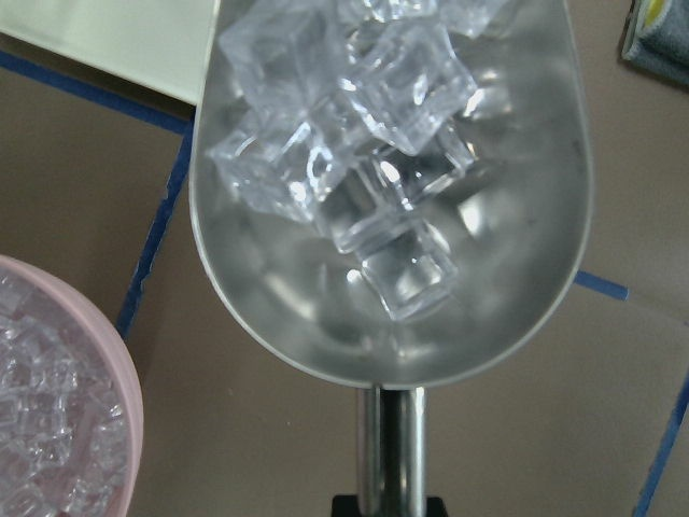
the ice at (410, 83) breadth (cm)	3.1
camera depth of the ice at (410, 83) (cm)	13.7
